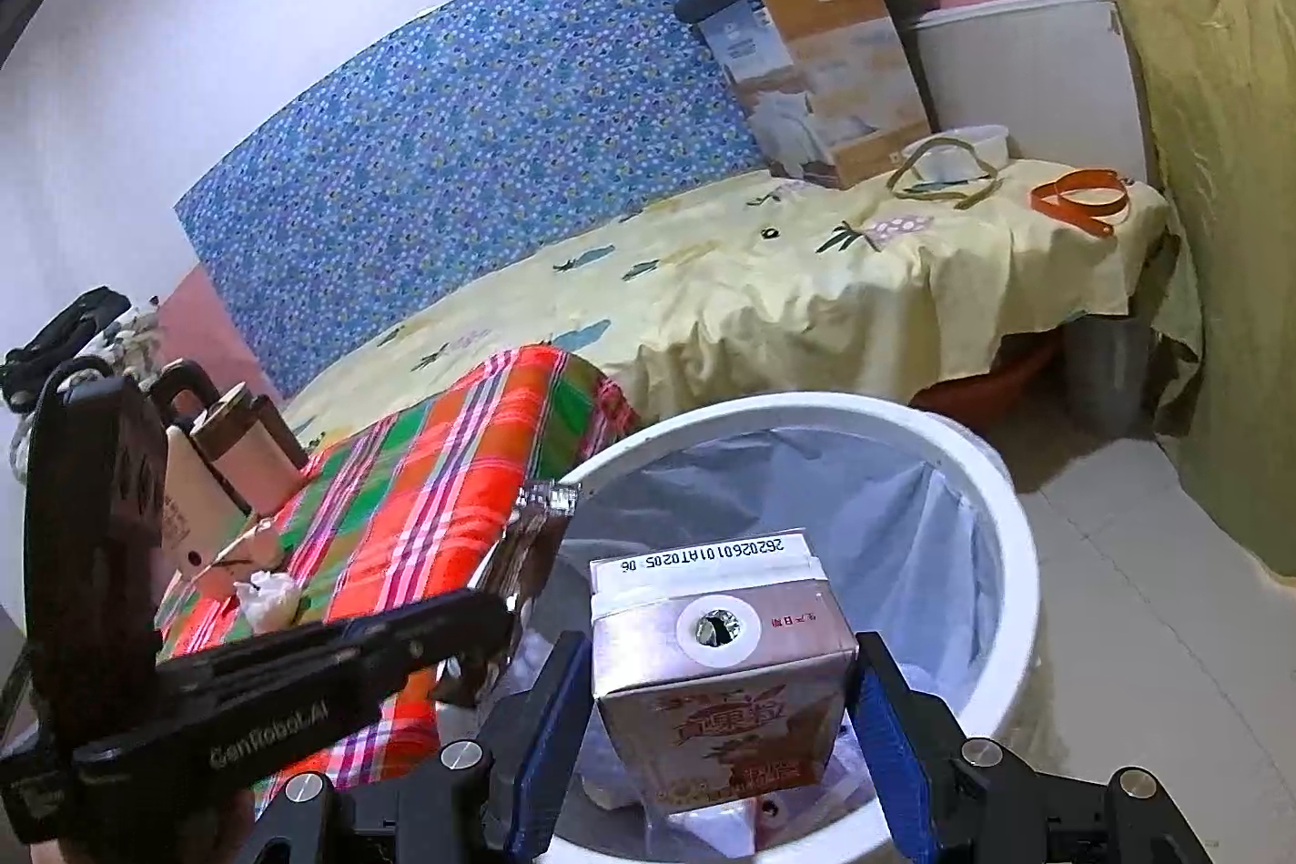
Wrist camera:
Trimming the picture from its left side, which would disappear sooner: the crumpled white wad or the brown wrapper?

The crumpled white wad

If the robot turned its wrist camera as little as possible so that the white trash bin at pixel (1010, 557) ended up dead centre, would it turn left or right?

Right

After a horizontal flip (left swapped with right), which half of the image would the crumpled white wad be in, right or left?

Right

